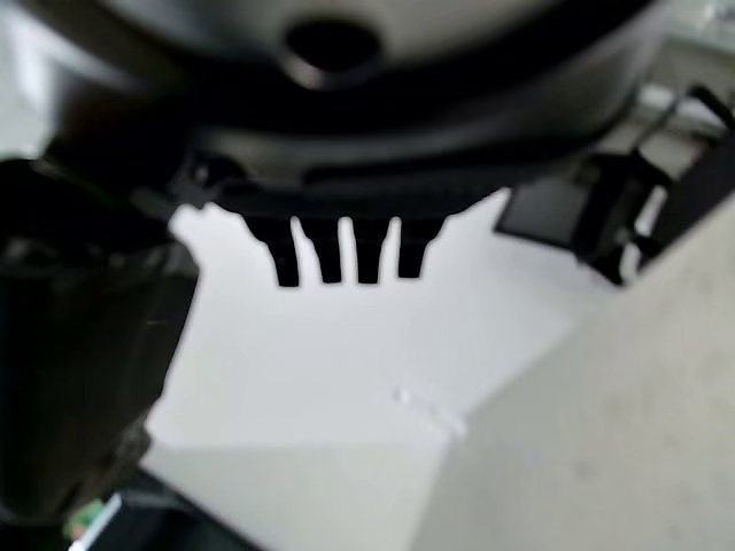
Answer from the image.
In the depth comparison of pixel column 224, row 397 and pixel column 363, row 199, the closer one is pixel column 363, row 199.
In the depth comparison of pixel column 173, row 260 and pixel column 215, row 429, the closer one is pixel column 173, row 260.
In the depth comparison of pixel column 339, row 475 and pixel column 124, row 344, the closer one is pixel column 124, row 344.
